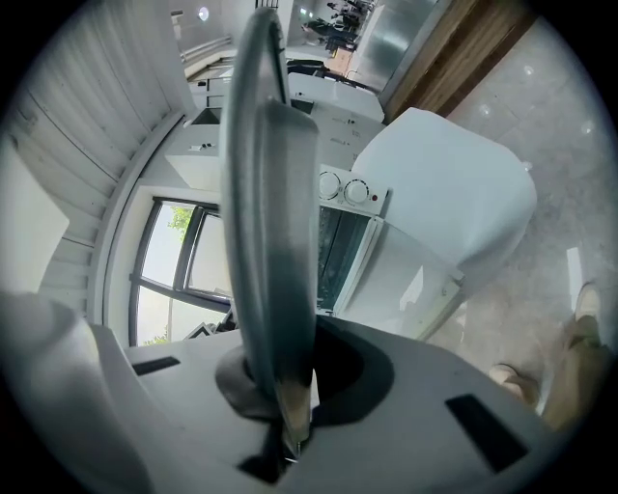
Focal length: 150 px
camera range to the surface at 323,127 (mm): 884
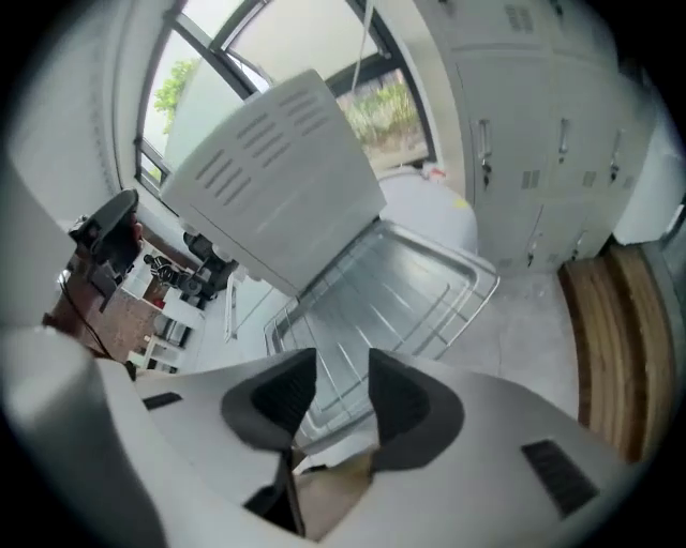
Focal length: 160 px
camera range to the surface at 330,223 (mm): 248
